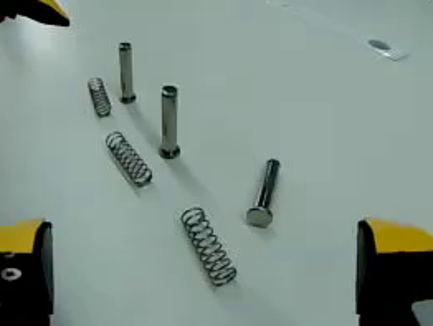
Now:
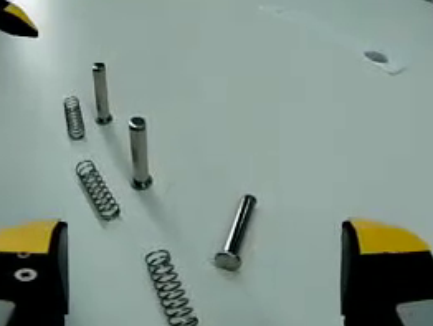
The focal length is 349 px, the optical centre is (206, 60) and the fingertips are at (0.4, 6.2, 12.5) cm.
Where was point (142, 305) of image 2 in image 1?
[177, 262]
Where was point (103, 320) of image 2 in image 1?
[131, 285]
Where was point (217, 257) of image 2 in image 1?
[249, 213]
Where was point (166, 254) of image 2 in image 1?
[201, 211]
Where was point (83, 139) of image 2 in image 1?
[110, 116]
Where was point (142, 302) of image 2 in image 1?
[178, 259]
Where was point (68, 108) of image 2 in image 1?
[93, 88]
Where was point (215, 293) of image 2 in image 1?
[248, 249]
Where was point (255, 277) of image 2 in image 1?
[280, 240]
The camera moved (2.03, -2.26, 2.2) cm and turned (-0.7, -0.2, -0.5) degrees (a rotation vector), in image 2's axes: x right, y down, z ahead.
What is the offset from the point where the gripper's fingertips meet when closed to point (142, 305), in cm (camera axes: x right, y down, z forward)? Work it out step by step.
Same point in image 1: (177, 262)
Lens distortion: too large to triangulate
Depth by eye ≈ 16.0 cm
Right of the camera ≈ -3.6 cm
Down from the camera ≈ 13.8 cm
Offset = (right, down, depth) - fingertips = (-3.6, 13.8, 16.0) - (0.4, 6.2, 12.5) = (-4.0, 7.6, 3.5) cm
Between the fingers? no
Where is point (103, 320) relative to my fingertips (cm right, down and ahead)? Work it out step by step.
Same point in image 1: (131, 285)
Lens distortion: too large to triangulate
Depth by eye ≈ 14.8 cm
Right of the camera ≈ -5.7 cm
Down from the camera ≈ 14.4 cm
Offset = (right, down, depth) - fingertips = (-5.7, 14.4, 14.8) - (0.4, 6.2, 12.5) = (-6.1, 8.2, 2.3) cm
Between the fingers? no
